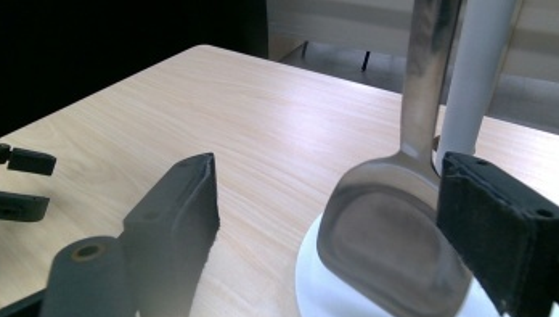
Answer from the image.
Prompt: Find the depth of the point at (x=174, y=161).
[A] 65.5 cm [B] 44.3 cm [C] 143.3 cm [D] 96.9 cm
Response: B

Prompt: Which one's nearer, the point at (x=465, y=107) or the point at (x=537, y=203)?
[A] the point at (x=537, y=203) [B] the point at (x=465, y=107)
Response: A

Prompt: the camera and the point at (x=551, y=184) more than 20 cm apart?
[A] No [B] Yes
Response: B

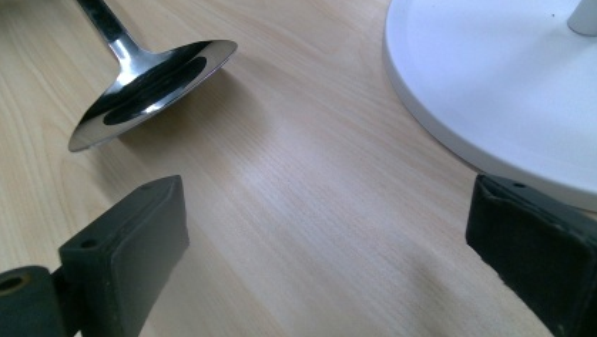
Prompt: Find the depth of the point at (x=257, y=20).
[A] 22.3 cm [B] 46.7 cm
Response: A

Prompt: Which one's nearer, the point at (x=289, y=306) or the point at (x=44, y=196)?
[A] the point at (x=289, y=306) [B] the point at (x=44, y=196)
Response: A

Prompt: the camera and the point at (x=530, y=196) more than 5.2 cm apart?
[A] Yes [B] No
Response: A

